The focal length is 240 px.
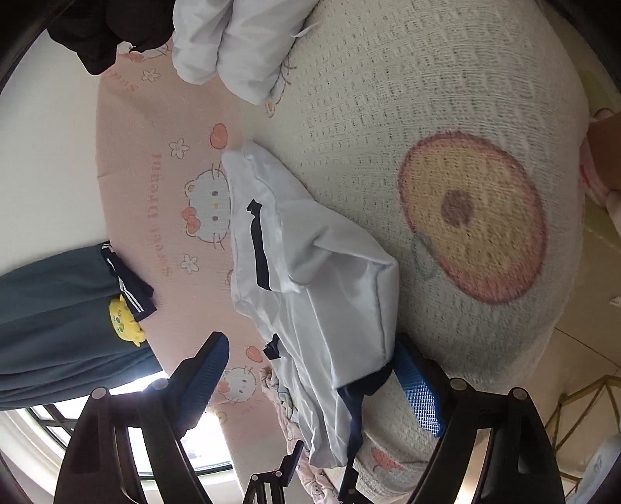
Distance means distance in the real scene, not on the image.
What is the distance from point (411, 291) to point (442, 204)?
4.6 centimetres

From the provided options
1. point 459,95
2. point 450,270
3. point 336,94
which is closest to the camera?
point 459,95

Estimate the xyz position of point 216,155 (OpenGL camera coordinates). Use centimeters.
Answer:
(-22.4, 26.3, -49.7)

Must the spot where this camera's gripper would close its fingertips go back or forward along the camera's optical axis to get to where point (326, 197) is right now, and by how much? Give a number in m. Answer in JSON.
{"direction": "forward", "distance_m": 0.032}

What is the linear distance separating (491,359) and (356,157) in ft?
0.396

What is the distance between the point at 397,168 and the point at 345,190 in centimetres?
4.5

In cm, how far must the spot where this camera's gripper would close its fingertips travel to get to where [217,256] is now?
51.2

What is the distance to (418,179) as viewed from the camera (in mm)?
89

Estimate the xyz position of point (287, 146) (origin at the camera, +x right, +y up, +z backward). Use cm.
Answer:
(-2.0, 10.9, -19.9)

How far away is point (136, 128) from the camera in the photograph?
1.371 feet

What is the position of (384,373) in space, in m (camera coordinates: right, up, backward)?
(0.038, -0.055, -0.108)

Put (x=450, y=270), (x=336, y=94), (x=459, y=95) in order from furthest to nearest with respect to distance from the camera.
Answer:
(x=336, y=94) → (x=450, y=270) → (x=459, y=95)

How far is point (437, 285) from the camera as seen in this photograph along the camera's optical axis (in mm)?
93

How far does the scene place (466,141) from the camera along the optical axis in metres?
0.062

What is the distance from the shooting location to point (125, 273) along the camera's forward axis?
522 mm

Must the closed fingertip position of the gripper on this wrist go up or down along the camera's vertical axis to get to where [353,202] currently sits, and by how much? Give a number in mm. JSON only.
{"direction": "up", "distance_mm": 73}

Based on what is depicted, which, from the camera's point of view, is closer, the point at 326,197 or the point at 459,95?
the point at 459,95

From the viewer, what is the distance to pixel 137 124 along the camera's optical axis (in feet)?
1.357

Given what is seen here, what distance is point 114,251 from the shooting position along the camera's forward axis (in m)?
0.507

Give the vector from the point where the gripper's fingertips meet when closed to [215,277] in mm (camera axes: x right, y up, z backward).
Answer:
(-252, 5, -469)

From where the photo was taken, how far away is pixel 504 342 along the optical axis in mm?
64

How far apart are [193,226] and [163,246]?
0.106m

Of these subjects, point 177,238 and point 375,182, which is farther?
point 177,238

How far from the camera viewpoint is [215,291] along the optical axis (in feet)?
2.012

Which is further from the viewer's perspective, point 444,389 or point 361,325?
point 361,325

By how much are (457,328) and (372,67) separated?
0.131 m

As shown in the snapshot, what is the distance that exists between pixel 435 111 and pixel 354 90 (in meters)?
0.056
